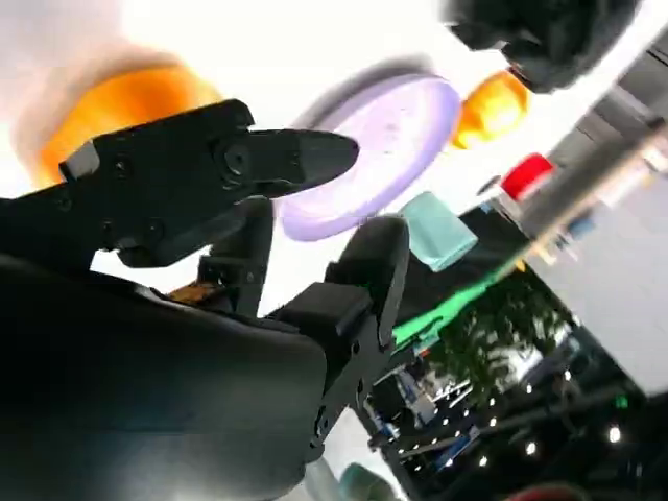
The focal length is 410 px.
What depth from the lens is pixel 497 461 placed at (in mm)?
4419

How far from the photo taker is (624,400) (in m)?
3.741

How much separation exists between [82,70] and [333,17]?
13.5 cm

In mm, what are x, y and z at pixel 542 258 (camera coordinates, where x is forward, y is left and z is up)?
(2473, -1262, -24)

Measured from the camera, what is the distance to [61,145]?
0.196 m

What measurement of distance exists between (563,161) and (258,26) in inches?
86.39

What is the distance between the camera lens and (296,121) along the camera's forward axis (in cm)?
29.0

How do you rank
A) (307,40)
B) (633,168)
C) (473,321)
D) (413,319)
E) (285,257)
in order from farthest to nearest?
(473,321) > (633,168) > (413,319) > (285,257) > (307,40)

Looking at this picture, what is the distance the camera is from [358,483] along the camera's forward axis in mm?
1403

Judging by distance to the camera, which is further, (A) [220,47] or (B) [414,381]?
(B) [414,381]

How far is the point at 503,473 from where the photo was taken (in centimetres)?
437.7

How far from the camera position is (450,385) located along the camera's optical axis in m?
4.010

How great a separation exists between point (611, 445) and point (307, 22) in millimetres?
4917

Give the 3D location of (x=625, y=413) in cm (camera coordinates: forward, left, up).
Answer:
(376.8, -271.2, -148.9)

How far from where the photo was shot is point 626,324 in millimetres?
2264

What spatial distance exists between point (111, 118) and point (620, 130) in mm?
2255

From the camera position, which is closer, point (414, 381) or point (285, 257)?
point (285, 257)

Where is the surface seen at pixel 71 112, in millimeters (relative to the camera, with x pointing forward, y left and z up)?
(192, 125, 68)

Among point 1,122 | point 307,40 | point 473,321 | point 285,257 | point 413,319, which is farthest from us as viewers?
point 473,321

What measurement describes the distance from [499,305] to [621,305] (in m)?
1.435

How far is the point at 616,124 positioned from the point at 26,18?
2.285m

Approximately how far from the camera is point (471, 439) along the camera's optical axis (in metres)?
4.560

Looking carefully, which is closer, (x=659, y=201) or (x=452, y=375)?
(x=659, y=201)
